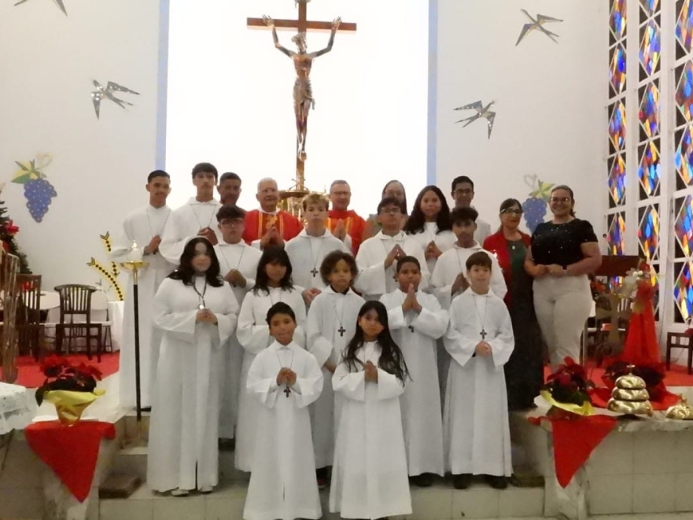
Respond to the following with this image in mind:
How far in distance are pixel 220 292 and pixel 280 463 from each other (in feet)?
3.84

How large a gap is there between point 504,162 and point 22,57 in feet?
24.7

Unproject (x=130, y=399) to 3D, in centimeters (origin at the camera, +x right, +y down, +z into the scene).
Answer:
(-160, 104, 555)

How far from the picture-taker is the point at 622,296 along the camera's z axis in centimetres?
778

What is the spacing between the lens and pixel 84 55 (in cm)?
1144

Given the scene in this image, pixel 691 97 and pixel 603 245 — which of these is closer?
pixel 691 97

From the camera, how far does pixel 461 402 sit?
4732 millimetres

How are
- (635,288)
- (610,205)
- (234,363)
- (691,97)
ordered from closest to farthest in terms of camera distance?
(234,363) < (635,288) < (691,97) < (610,205)

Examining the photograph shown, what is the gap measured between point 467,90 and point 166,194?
24.1ft

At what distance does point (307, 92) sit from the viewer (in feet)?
34.9

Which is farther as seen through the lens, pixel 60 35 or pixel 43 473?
pixel 60 35

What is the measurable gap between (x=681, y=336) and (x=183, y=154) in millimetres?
7936

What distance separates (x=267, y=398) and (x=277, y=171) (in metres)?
8.55

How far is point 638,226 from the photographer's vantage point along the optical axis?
11.0 metres

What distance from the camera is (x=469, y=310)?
4775 millimetres

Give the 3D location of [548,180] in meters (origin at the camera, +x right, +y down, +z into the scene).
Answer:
(3.31, -1.30, 11.97)

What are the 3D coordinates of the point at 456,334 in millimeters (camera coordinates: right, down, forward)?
(710, 481, 4709)

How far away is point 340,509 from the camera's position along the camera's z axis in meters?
4.21

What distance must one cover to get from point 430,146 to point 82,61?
18.0 feet

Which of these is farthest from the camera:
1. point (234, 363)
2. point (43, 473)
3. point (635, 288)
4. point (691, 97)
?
point (691, 97)

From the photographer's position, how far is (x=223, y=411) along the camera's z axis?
201 inches

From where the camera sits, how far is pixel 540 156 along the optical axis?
472 inches

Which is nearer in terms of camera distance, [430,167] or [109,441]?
[109,441]
